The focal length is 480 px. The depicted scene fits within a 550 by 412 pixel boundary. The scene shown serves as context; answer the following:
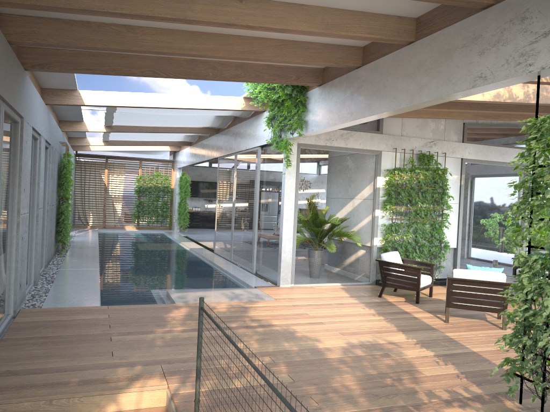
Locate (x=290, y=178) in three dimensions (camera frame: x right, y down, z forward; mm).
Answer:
(280, -506, 8708)

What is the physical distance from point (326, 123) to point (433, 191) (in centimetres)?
367

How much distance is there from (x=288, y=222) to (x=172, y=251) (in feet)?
20.3

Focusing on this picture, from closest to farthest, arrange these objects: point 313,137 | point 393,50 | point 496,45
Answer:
point 496,45 < point 393,50 < point 313,137

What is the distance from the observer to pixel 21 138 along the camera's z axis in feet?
19.4

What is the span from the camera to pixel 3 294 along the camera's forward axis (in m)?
5.47

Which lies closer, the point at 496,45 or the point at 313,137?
the point at 496,45

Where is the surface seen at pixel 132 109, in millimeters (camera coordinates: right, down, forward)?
(-2978, -2014, 9948)

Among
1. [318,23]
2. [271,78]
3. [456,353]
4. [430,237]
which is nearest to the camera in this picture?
[318,23]

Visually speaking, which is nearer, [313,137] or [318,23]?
[318,23]

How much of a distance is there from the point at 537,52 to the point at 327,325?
3.93 metres

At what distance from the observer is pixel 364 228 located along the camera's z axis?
9349 millimetres

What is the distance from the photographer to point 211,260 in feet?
39.4

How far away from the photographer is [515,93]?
25.0ft

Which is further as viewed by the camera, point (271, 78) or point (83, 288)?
point (83, 288)

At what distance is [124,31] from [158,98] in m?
3.89

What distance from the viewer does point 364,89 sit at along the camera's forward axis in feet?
20.2

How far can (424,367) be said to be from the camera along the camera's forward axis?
4.74 m

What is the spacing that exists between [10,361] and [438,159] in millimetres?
8366

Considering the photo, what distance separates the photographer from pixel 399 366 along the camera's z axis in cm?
475

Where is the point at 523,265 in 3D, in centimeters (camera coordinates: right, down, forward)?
(198, 47, 379)

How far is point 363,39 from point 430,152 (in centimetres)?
520

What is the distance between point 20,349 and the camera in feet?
15.5
